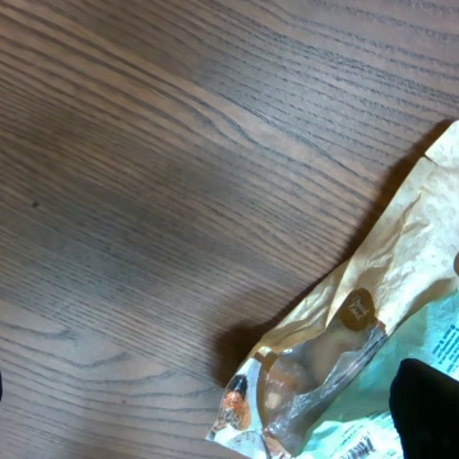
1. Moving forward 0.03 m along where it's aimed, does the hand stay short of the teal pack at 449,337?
Yep.
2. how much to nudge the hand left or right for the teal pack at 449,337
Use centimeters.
12.6 cm right.
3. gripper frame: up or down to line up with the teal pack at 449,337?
Down.
